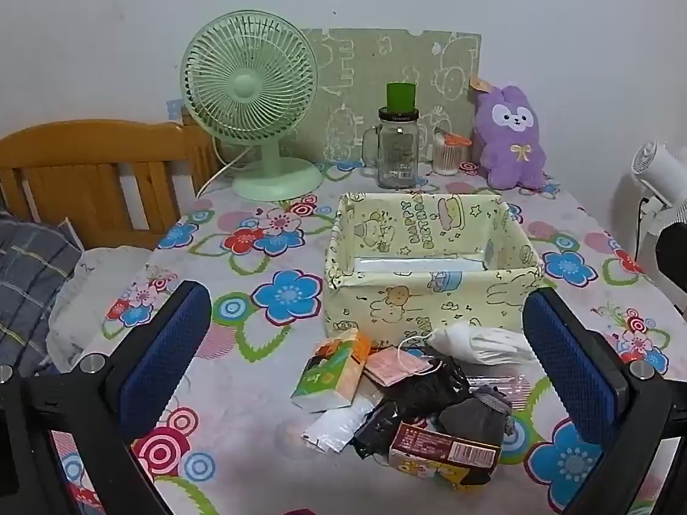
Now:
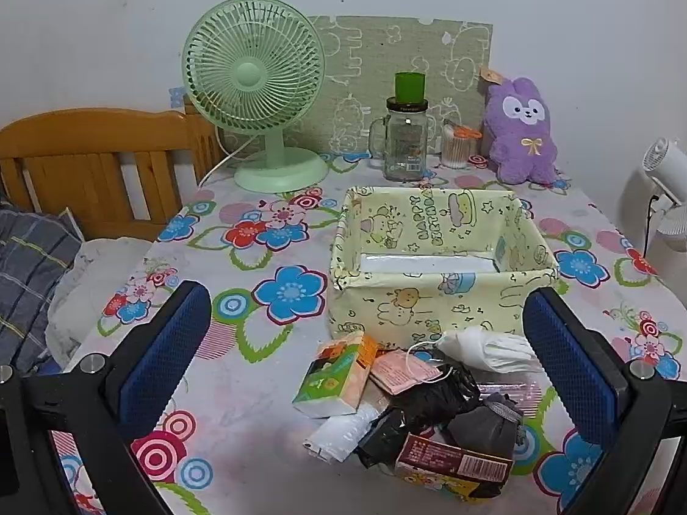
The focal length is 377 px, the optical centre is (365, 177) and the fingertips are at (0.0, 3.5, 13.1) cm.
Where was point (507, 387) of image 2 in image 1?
[496, 381]
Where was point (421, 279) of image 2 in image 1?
[410, 277]
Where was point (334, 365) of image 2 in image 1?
[330, 361]
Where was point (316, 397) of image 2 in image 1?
[313, 391]
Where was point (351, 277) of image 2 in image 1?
[344, 277]
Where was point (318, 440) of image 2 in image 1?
[316, 432]
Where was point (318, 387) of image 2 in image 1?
[315, 382]
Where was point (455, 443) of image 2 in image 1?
[445, 431]
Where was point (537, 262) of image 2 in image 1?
[523, 262]
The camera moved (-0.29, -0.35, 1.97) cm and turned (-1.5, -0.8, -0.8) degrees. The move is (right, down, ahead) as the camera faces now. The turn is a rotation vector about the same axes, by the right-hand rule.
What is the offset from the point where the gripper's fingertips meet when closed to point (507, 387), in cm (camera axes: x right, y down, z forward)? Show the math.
Match in image 1: (496, 381)
Lens distortion: too large to triangulate
Depth ≈ 25.9 cm
Right of the camera ≈ 11.7 cm
Down from the camera ≈ 17.4 cm
Offset = (right, down, depth) - fingertips = (11.7, 17.4, 25.9) - (0.0, 3.5, 13.1) = (11.7, 13.9, 12.8) cm
Would closing now pinch that exact spot? no
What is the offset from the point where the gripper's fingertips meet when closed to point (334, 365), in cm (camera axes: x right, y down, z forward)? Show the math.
Match in image 1: (330, 361)
Lens distortion: large, but it mostly cancels out here
With the camera's turn undone = (330, 361) rotated by (1.5, 0.8, 0.8) degrees = (333, 348)
Parallax in y = 348 - 365 = -17 px
Pixels from centre = 348 - 177 = 171 px
Depth = (focal length × move down - pixels from centre × move ahead) / parallax = (377 × (-0.35) - 171 × 1.97) / (-17) = (-131.95 - 336.87) / (-17) = -468.82 / (-17) = 27.6 cm
Right of the camera ≈ -2.5 cm
Down from the camera ≈ 15.2 cm
Offset = (right, down, depth) - fingertips = (-2.5, 15.2, 27.6) - (0.0, 3.5, 13.1) = (-2.5, 11.7, 14.5) cm
Would closing now pinch that exact spot? no
